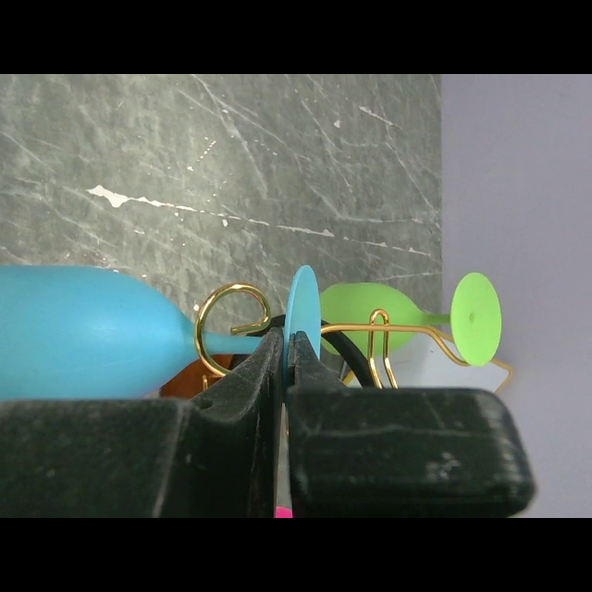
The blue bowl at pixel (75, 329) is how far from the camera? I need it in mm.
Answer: 148 mm
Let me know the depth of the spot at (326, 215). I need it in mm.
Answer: 550 mm
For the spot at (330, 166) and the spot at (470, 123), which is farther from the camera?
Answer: The spot at (470, 123)
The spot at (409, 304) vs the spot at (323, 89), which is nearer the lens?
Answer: The spot at (409, 304)
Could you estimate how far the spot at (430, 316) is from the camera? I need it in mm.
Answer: 339 mm
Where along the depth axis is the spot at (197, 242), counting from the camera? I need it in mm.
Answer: 436 mm
